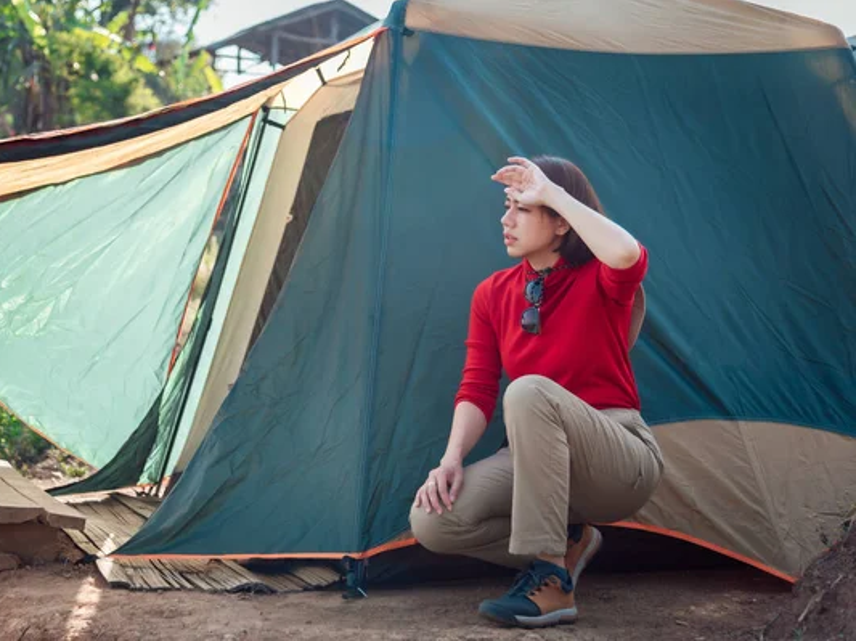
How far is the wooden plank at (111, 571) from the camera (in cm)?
341.6
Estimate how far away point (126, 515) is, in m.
4.537
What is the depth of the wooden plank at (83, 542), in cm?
392.0
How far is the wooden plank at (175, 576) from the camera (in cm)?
340.1
